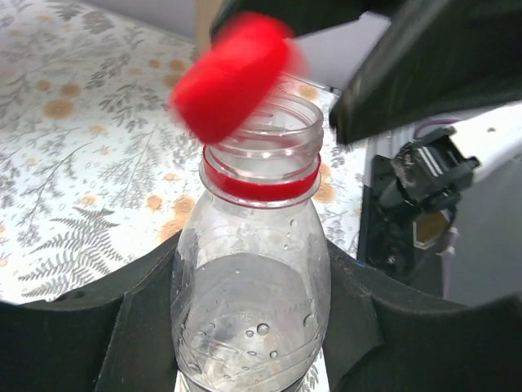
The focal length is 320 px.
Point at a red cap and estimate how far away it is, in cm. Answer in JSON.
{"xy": [220, 91], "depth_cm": 6.3}
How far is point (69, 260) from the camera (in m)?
0.360
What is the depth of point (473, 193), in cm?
55.0
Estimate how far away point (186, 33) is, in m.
0.606
